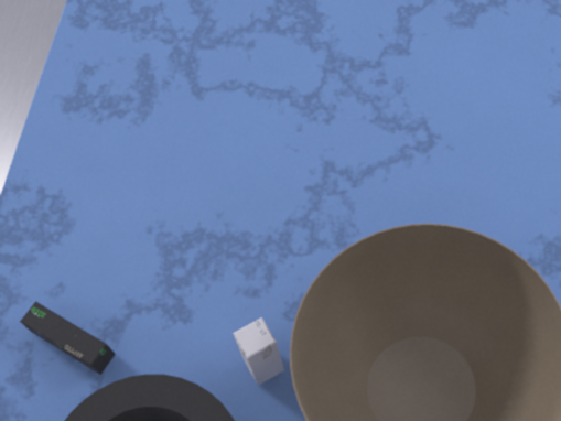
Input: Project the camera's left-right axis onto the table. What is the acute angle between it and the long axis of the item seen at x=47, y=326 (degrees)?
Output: 33°
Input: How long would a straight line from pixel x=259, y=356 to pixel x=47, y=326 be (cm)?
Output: 14 cm
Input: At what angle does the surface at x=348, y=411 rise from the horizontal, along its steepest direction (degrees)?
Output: 42°
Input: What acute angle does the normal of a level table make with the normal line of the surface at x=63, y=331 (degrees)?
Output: 0°
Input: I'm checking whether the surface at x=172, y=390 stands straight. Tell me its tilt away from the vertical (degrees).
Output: 90°
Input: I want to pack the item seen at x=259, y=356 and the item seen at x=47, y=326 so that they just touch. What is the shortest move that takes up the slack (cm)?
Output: 8 cm
